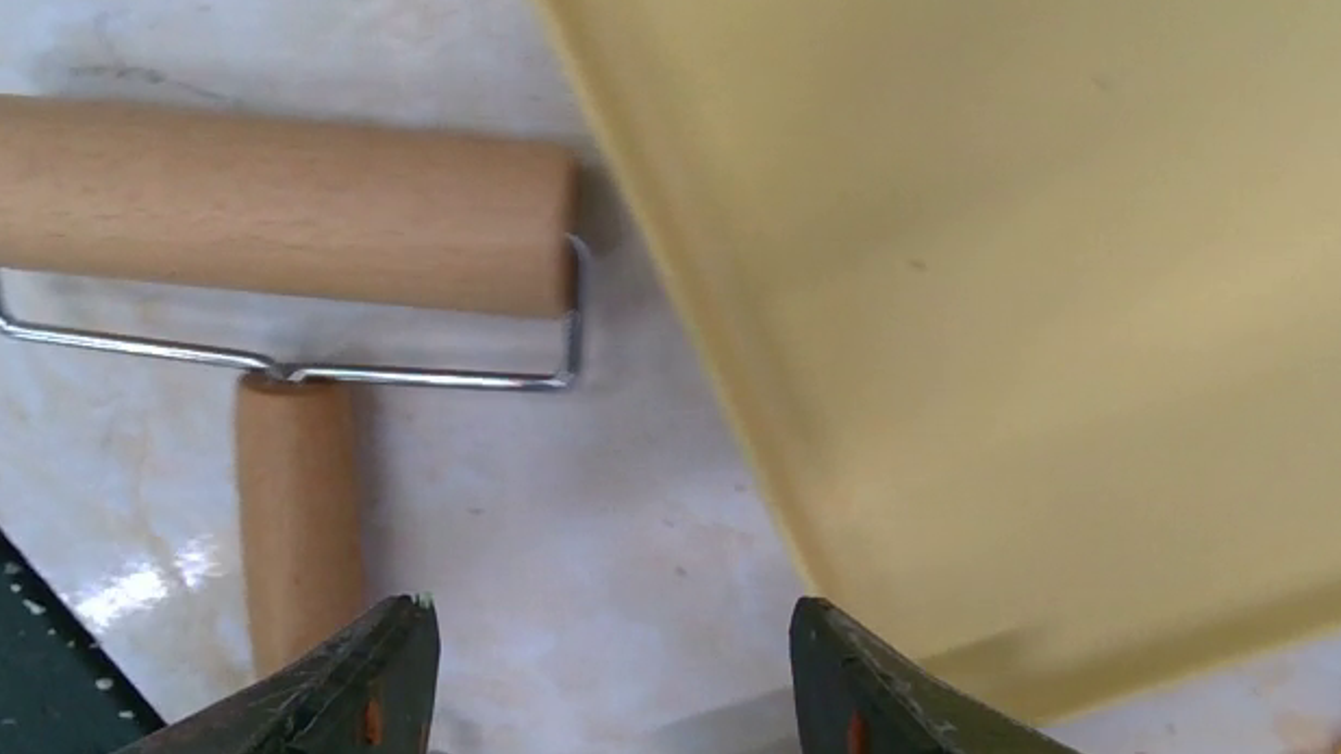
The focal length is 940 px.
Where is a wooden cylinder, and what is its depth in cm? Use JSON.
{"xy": [103, 190], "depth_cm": 15.8}
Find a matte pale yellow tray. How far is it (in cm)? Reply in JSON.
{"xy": [1100, 222], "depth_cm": 17.6}
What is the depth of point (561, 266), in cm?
16.0
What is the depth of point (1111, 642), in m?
0.21
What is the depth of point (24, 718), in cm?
24.2
